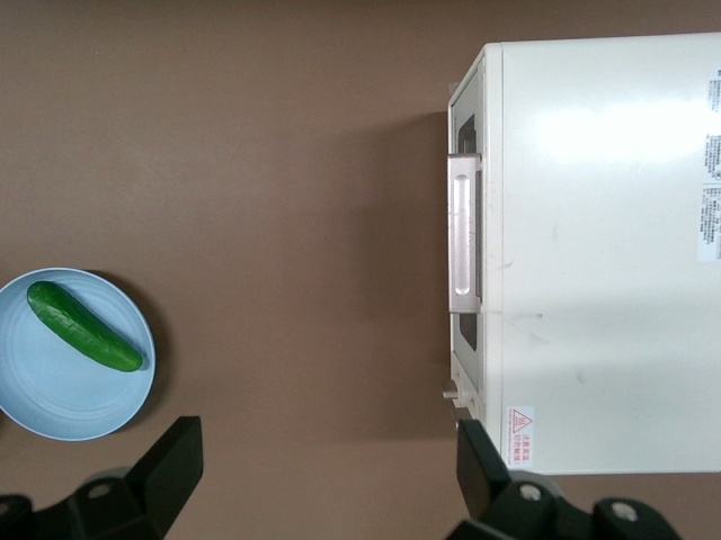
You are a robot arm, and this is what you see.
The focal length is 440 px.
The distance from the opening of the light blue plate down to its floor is 2.1 cm.
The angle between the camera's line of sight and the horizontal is 85 deg.
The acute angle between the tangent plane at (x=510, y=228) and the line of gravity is 87 deg.
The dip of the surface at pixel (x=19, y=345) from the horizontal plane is 17 deg.
